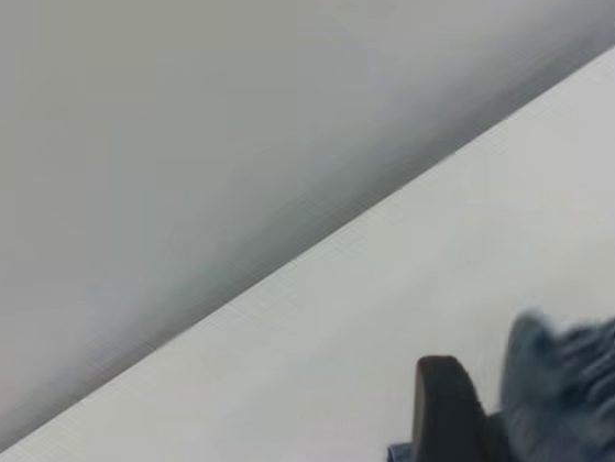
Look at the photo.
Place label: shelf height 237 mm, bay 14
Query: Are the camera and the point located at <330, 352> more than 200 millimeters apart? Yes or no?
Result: yes
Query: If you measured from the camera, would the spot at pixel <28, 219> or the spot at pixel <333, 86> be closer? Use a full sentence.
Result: Of the spot at pixel <28, 219> and the spot at pixel <333, 86>, nearest the camera position is the spot at pixel <28, 219>.
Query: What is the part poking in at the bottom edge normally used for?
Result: It looks like a gripper finger, which is used for grasping and holding things.
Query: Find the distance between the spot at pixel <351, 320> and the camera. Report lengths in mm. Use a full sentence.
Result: The spot at pixel <351, 320> is at a depth of 539 millimeters.
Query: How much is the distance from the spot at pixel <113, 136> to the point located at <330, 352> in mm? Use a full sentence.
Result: Measured point to point, the spot at pixel <113, 136> and the point located at <330, 352> are 227 millimeters apart.
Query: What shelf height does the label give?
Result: The label gives a shelf height of 237 mm.
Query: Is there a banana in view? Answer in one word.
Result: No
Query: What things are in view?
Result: A pale flat surface, a grey area beyond its diagonal edge, a dark gripper finger, and a blurry blue-grey object at the lower right.
